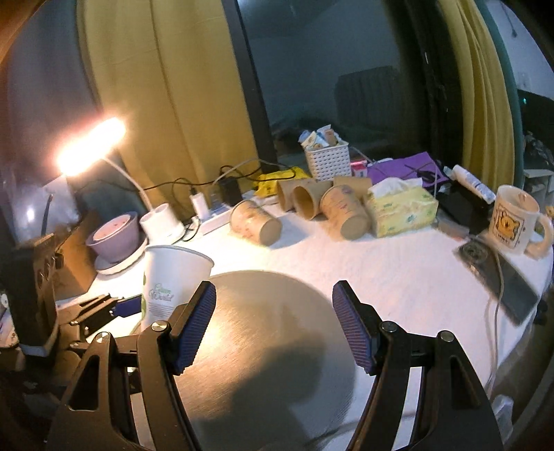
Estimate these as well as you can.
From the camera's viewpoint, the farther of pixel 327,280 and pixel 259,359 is pixel 327,280.
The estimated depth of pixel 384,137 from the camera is 30.6 inches.
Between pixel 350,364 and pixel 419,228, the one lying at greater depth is pixel 419,228.
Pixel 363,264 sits 11.3 inches from the camera.
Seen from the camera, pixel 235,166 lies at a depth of 20.3 inches.
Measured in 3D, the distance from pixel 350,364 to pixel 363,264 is 6.0 inches.
